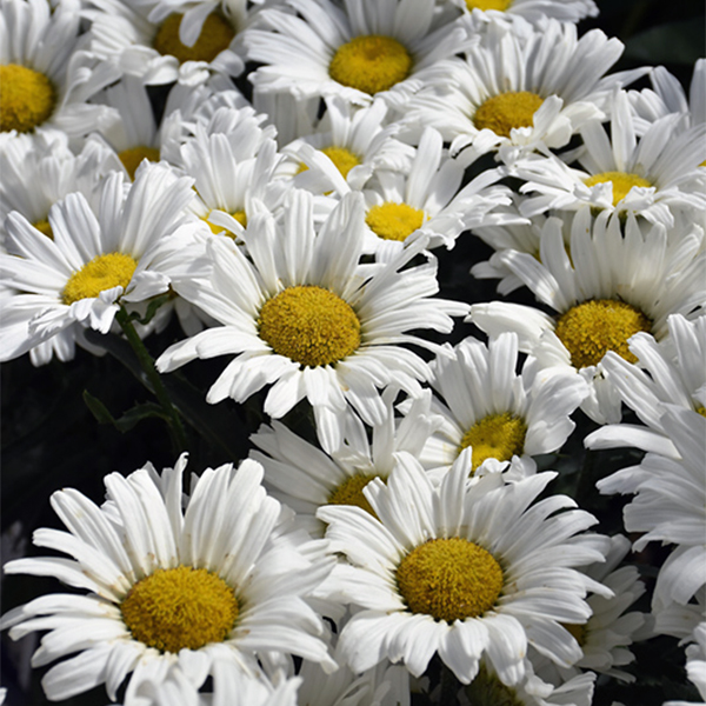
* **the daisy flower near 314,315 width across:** 0.07 metres
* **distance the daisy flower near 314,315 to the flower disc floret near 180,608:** 0.09 metres
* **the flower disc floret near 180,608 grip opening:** 0.03 metres
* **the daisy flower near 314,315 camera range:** 0.40 metres
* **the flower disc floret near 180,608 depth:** 0.35 metres
